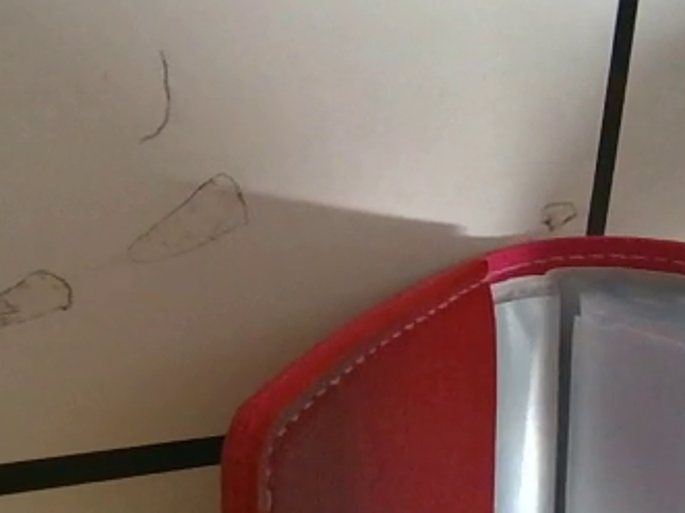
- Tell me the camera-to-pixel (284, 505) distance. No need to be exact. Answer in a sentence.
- Along the camera's viewing axis, pixel (284, 505) is 7 cm out.
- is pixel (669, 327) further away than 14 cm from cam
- Nope.
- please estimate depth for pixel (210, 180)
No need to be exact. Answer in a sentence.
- From the lens, pixel (210, 180) is about 10 cm away.
